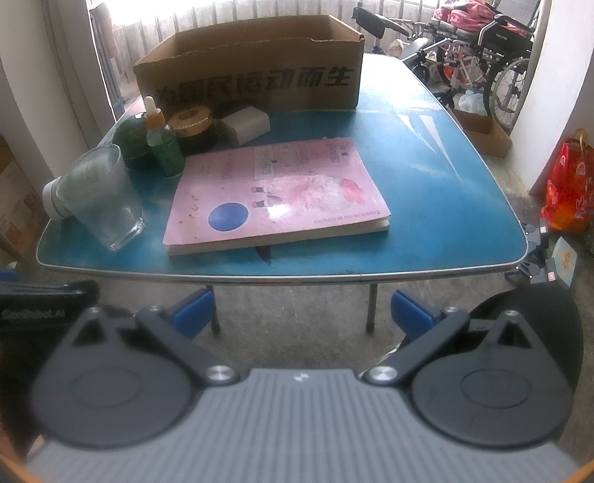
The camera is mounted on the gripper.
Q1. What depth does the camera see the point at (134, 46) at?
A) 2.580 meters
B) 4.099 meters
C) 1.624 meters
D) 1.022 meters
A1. C)

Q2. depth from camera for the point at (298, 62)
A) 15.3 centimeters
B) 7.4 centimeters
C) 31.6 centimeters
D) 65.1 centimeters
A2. C)

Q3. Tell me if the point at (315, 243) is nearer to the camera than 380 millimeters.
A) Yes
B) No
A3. A)

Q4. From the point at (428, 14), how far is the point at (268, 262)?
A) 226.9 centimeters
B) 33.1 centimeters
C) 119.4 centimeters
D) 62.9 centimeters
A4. A)

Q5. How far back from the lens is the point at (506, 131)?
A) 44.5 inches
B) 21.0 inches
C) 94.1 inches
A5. A)

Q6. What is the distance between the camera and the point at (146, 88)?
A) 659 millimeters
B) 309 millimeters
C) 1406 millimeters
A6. B)

